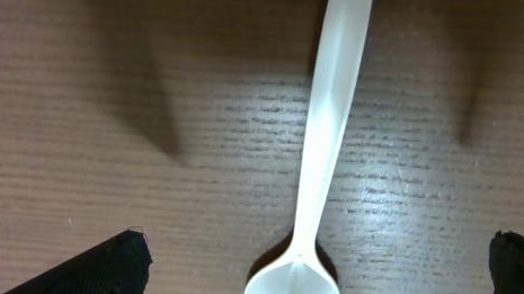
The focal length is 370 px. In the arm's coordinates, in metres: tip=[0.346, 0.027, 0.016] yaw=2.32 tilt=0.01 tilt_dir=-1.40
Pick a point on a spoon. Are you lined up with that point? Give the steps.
Spoon: at (291, 291)
Going straight down, the gripper lands at: (312, 191)
Offset right in the image ≈ -0.008 m
Offset up in the image ≈ -0.045 m
Image right, in the arm's axes = (cos(yaw), sin(yaw)) = (cos(2.32), sin(2.32)) = (-0.681, 0.732)
Image up, in the arm's axes = (-sin(yaw), cos(yaw)) = (-0.732, -0.681)
Move = offset right × image right + offset up × image up = -0.008 × (-0.681, 0.732) + (-0.045) × (-0.732, -0.681) = (0.038, 0.025) m
New position = tip + move = (0.346, 0.027) + (0.038, 0.025) = (0.384, 0.052) m
Distance to move = √(0.038² + 0.025²) = 0.045 m
Lined up (within 0.02 m)? 0.045 ≥ 0.02, so no
